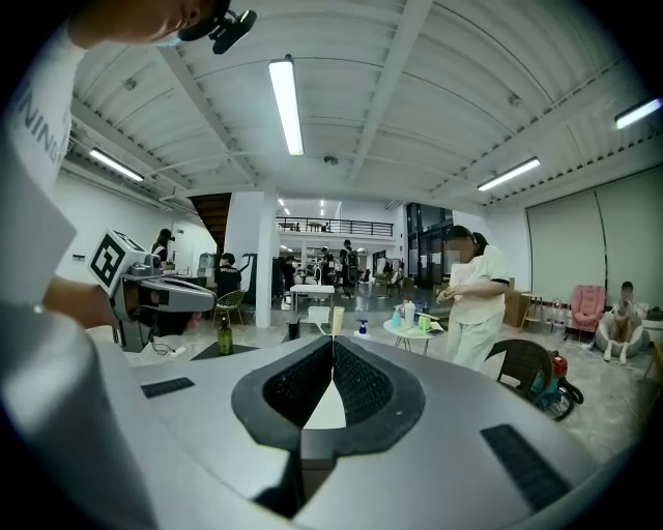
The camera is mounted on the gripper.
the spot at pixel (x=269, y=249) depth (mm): 2702
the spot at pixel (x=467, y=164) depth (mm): 1847
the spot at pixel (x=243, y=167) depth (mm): 2186
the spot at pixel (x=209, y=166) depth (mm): 2171
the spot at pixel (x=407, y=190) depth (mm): 2894
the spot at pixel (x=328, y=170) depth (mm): 2629
